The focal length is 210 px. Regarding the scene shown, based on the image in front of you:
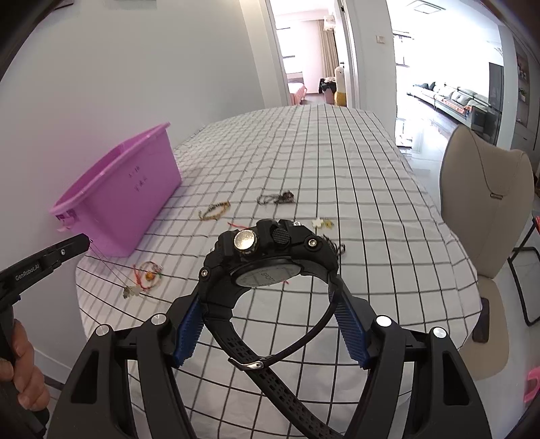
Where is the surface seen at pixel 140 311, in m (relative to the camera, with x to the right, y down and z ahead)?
(-0.218, 0.136, 0.278)

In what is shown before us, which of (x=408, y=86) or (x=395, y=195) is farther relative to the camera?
(x=408, y=86)

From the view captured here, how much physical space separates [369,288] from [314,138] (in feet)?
1.715

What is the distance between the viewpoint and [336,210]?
36.4 centimetres

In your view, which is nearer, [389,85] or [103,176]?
[103,176]

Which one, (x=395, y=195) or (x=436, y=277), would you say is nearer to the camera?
(x=436, y=277)

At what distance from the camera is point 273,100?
1.929 m

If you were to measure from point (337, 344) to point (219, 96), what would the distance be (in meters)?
1.431

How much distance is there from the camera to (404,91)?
405.6 cm

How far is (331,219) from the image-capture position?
34.9 centimetres

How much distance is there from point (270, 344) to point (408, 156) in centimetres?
267.2

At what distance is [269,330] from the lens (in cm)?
23.5

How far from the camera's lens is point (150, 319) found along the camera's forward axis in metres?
0.070

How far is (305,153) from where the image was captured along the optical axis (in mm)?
545

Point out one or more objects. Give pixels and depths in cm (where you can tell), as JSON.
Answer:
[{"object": "beige chair", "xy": [486, 209]}, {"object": "chunky black watch", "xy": [270, 257], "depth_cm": 9.5}]

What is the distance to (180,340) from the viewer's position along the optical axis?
0.066 m

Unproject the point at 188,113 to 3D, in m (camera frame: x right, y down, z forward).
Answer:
(-0.420, -0.591, 0.874)

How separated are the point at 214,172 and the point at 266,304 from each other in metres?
0.429
